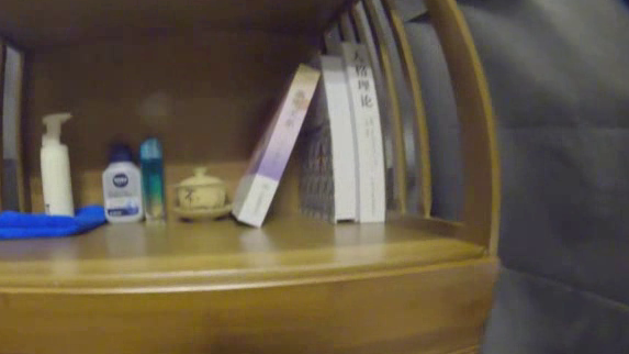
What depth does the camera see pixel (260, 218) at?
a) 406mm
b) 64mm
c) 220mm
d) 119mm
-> a
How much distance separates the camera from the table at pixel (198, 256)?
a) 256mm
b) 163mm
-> a
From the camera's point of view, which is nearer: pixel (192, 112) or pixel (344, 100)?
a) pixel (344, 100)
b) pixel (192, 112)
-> a
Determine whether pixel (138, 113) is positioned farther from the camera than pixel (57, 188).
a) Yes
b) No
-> a
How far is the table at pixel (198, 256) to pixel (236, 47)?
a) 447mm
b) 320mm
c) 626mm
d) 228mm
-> a
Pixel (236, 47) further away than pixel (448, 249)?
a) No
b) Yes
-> b
